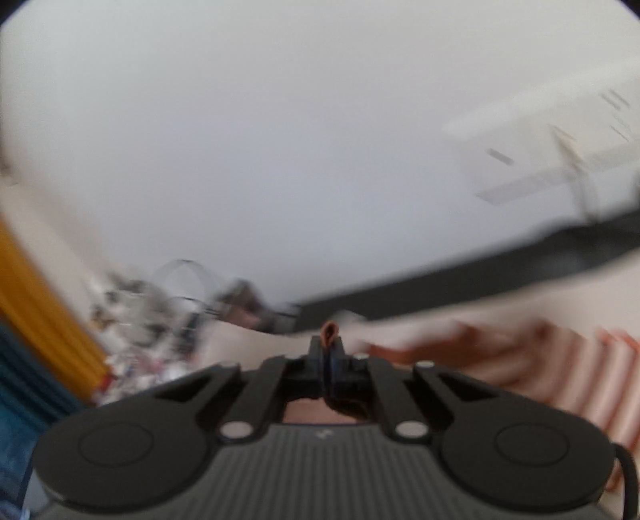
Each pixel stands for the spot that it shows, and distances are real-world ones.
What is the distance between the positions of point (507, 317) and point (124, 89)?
2.197 feet

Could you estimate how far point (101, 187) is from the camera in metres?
0.62

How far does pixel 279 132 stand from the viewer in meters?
0.36

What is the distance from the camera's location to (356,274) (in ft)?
1.68

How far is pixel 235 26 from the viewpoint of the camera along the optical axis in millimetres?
256

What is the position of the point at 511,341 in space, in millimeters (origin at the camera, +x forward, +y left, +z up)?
(244, -183, -66)

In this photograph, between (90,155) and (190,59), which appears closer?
(190,59)

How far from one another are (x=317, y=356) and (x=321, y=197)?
1.169 ft

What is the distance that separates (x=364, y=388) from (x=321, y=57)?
332 mm

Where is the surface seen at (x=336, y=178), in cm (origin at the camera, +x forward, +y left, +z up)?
(39.2, -1.7, 13.0)

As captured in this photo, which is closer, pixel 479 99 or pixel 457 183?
pixel 479 99

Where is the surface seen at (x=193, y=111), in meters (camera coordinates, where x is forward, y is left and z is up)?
(0.373, 0.200, 0.248)

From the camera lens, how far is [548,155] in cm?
24.4

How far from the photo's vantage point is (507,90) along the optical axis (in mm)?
219

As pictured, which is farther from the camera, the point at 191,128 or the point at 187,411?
the point at 191,128

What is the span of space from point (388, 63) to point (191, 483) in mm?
348

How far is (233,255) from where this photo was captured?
24.07 inches

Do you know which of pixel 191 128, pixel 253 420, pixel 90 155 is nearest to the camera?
pixel 253 420

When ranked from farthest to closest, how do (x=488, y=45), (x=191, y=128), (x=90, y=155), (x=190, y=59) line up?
(x=90, y=155) → (x=191, y=128) → (x=190, y=59) → (x=488, y=45)

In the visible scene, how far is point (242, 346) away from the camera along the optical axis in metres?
0.54

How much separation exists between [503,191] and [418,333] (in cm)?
20.3

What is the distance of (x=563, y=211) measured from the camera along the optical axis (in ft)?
0.91

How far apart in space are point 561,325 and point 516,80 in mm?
248
